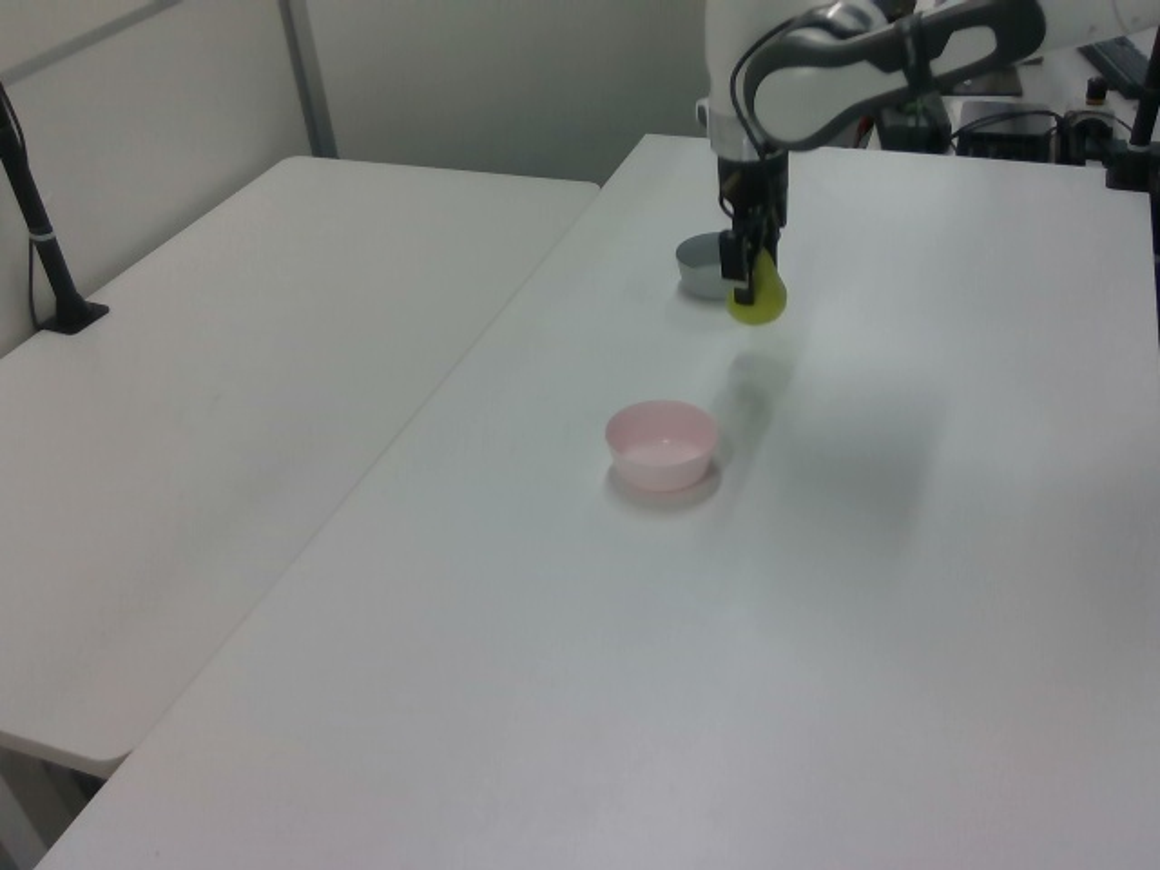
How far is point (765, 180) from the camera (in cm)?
115.4
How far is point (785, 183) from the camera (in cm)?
117.5
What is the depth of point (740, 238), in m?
1.167
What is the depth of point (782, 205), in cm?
126.0
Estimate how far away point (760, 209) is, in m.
1.201
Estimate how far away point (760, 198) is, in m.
1.166
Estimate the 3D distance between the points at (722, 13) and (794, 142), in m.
0.155
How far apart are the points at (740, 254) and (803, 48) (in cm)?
26.1
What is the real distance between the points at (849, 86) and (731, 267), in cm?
29.2
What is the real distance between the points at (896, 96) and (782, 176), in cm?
22.6
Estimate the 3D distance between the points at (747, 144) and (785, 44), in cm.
15.4
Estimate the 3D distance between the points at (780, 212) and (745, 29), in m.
0.262
